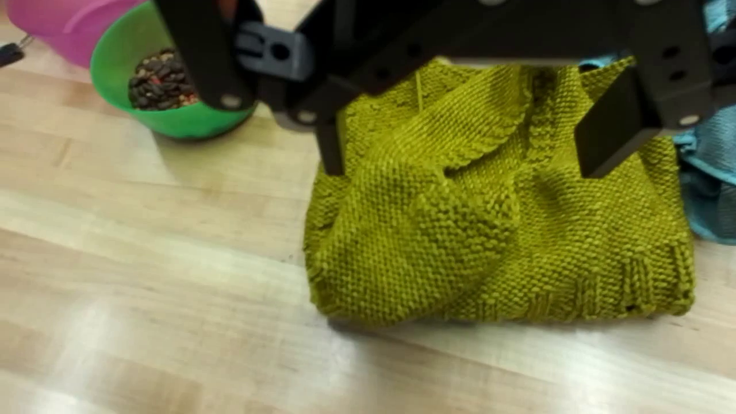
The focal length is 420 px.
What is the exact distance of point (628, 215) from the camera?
236 mm

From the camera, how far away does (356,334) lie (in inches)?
10.44

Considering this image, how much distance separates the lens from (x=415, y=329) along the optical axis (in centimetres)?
26.3

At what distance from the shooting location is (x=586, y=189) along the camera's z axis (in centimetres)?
24.1

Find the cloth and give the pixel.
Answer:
(414, 242)

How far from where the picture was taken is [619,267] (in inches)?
9.04
